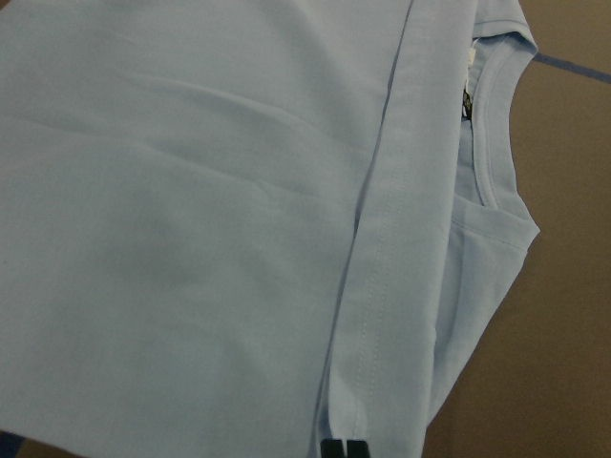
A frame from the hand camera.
how far away is the spot at x=32, y=418 from the camera in this shot
Give it in centimetres. 17.3 centimetres
Could you check if the spot at x=24, y=355 is closer to the camera than 14 centimetres? (yes/no) no
Of the spot at x=31, y=91 and the spot at x=254, y=404, which is a longer way from the camera? the spot at x=31, y=91
Guess how far the spot at x=267, y=408 is from the lens. Give it in centimetres. 18.4 centimetres
Depth to the spot at x=573, y=338, please. Give it in centimetres. 21.5 centimetres
How distant is the spot at x=31, y=91 from the spot at x=483, y=349 (centimetres)? 28.2 centimetres
Quick one: depth of the spot at x=483, y=349 (centimetres)? 20.7 centimetres
Give an estimate of the distance between the spot at x=267, y=408 and the spot at x=24, y=355. Give it in centimetres. 10.4 centimetres
